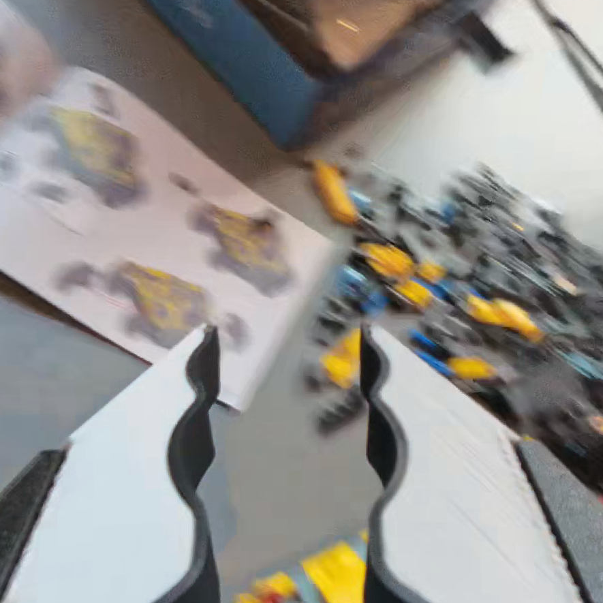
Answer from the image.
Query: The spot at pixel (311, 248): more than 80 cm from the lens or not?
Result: No.
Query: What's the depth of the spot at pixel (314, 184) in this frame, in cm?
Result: 36.1 cm, roughly.
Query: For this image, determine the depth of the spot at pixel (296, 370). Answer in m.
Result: 0.297 m.
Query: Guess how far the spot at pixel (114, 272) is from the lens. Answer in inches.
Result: Maybe 11.1 in.
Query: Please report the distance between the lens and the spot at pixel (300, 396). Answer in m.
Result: Approximately 0.290 m.
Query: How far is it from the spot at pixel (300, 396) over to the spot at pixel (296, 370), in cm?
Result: approx 1.5 cm
